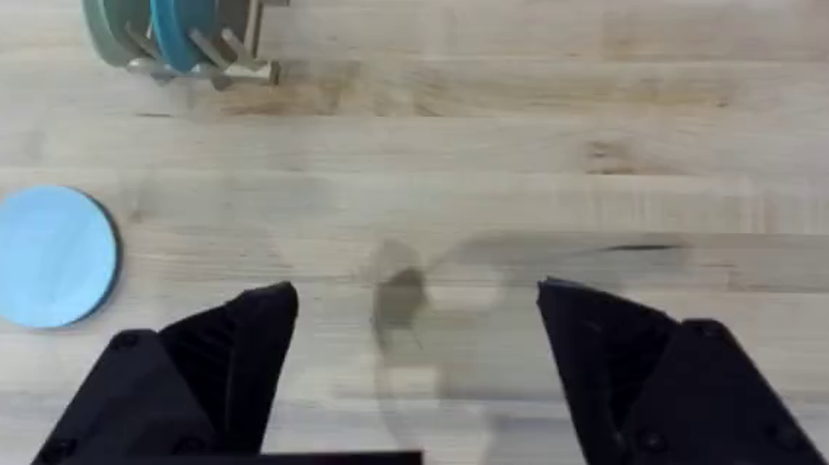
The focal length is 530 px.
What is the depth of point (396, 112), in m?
0.43
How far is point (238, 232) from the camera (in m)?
0.43
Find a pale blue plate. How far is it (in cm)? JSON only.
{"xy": [47, 255], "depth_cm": 43.1}
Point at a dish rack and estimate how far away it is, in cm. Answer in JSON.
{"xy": [218, 53], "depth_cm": 40.0}
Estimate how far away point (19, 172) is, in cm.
44.0
